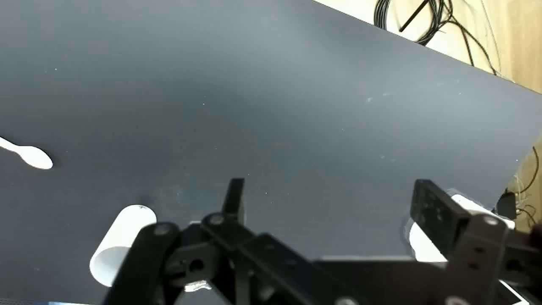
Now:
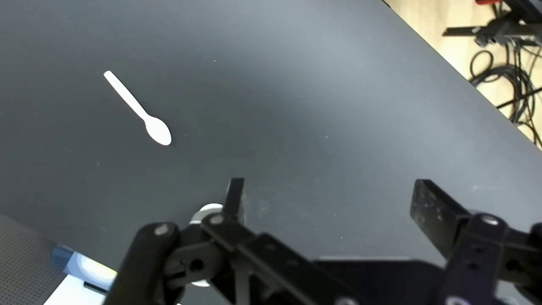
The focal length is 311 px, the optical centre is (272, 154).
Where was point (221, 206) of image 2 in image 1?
[136, 207]
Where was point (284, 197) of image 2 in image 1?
[194, 177]
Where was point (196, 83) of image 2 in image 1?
[49, 99]
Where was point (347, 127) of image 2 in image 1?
[221, 89]
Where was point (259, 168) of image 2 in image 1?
[155, 158]
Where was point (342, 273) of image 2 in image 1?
on the gripper
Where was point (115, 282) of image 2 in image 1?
on the gripper
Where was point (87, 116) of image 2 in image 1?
out of view
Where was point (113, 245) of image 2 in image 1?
[54, 280]
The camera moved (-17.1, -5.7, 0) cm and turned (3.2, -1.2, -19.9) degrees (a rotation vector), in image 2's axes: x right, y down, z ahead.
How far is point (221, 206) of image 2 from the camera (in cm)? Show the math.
Match in image 1: (136, 207)
Lens distortion: small
Without the rotation = (136, 207) rotated by (-3.2, 1.2, 19.9) degrees = (130, 176)
Disparity in x = 130 - 221 = -91 px
Pixels from centre = 130 - 272 = -142 px
Depth = (focal length · move right - pixels from centre · move ahead) / disparity = (311 · (-17.1) - (-142) · 0) / (-91) = (-5318.1 - 0) / (-91) = -5318.1 / (-91) = 58.4 cm
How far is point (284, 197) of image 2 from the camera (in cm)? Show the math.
Match in image 1: (194, 177)
Lens distortion: small
Without the rotation = (194, 177) rotated by (-3.2, 1.2, 19.9) degrees = (194, 167)
Disparity in x = 194 - 284 = -90 px
Pixels from centre = 194 - 272 = -78 px
Depth = (focal length · move right - pixels from centre · move ahead) / disparity = (311 · (-17.1) - (-78) · 0) / (-90) = (-5318.1 - 0) / (-90) = -5318.1 / (-90) = 59.1 cm
